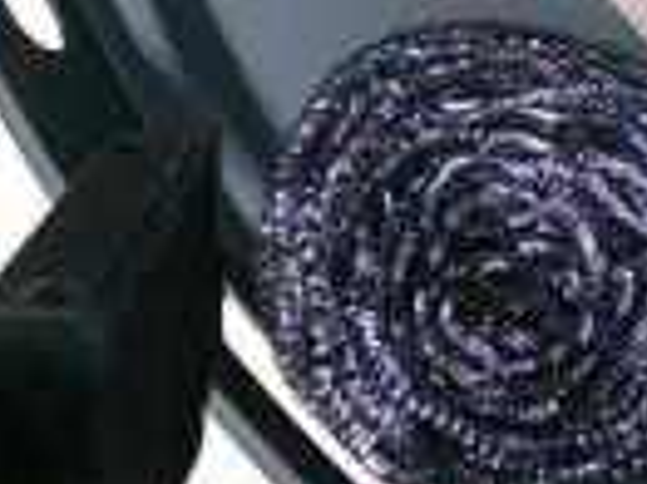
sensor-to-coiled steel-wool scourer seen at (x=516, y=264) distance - 9.5 centimeters
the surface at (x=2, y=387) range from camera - 7.1 centimeters
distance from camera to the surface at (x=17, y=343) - 7.0 centimeters
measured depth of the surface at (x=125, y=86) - 16.4 centimeters
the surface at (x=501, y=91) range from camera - 9.3 centimeters
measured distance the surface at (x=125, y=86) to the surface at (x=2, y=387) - 10.0 centimeters
